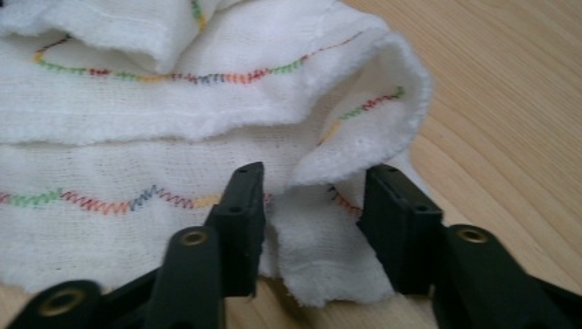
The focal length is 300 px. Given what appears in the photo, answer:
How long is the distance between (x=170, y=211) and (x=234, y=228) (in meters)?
0.033

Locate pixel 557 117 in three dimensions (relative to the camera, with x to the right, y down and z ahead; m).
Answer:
(0.143, -0.025, 0.158)

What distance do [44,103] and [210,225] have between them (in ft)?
0.234

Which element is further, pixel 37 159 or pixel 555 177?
pixel 555 177

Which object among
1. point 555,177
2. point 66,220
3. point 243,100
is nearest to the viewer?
point 66,220

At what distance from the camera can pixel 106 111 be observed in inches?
3.82

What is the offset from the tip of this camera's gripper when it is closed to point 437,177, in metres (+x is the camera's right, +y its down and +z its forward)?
(0.056, -0.001, 0.019)

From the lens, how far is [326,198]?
0.098 m

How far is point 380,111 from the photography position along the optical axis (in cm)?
8.3

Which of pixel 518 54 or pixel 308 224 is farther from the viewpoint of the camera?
pixel 518 54

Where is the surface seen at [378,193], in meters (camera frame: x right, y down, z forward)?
(0.024, 0.008, 0.081)

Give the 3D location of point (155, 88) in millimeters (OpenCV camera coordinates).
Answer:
(-49, -27, 107)

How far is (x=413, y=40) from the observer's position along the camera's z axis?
168 millimetres

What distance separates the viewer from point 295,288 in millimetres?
95

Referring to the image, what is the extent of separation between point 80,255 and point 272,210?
0.182ft

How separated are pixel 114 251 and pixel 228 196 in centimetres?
3.9

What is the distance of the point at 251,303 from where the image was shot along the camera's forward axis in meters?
0.100

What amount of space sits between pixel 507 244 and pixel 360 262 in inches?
2.95

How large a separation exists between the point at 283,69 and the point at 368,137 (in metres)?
0.046

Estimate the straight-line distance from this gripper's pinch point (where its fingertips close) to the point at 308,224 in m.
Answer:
0.022

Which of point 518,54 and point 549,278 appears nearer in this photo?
point 549,278

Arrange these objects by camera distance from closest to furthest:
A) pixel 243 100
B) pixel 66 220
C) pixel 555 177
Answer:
pixel 66 220 → pixel 243 100 → pixel 555 177

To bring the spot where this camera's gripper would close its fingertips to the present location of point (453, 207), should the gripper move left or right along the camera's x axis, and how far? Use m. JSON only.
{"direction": "right", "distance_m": 0.061}

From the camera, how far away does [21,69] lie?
9.4 cm

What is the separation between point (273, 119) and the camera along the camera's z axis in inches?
3.96

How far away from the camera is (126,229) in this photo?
3.43 inches

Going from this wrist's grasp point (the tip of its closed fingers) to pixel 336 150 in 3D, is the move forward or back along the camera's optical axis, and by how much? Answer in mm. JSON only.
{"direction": "back", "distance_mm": 24}
